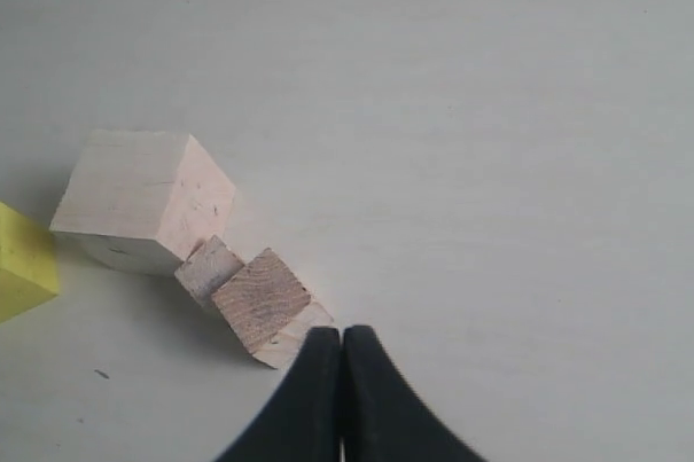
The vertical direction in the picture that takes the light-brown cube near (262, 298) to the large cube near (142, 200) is up.
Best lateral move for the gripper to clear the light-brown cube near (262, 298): right.
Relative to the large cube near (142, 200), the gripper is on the right.
